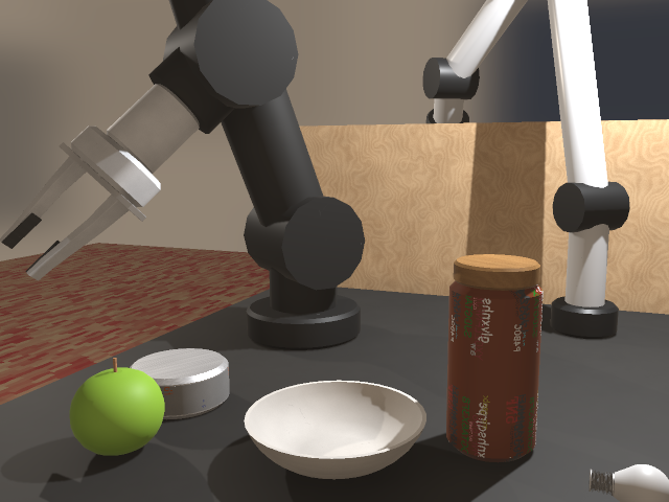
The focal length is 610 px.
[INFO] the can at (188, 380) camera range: 50 centimetres.
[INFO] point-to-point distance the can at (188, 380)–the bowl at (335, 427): 13 centimetres.
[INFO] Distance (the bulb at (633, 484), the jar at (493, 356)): 11 centimetres.
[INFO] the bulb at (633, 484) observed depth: 35 centimetres.
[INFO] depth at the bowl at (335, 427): 47 centimetres.
